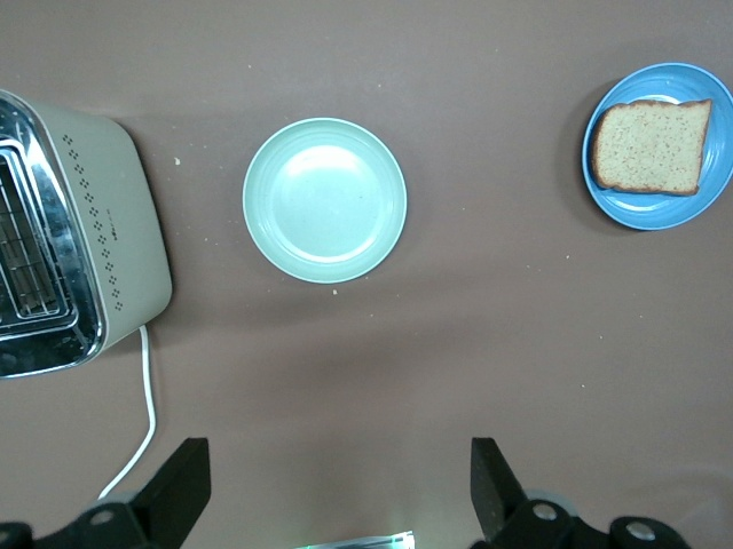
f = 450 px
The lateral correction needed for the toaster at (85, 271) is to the left.
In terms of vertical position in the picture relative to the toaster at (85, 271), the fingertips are further down.
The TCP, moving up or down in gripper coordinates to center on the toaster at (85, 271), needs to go 2 in up.
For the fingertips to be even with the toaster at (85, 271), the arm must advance 9 in.
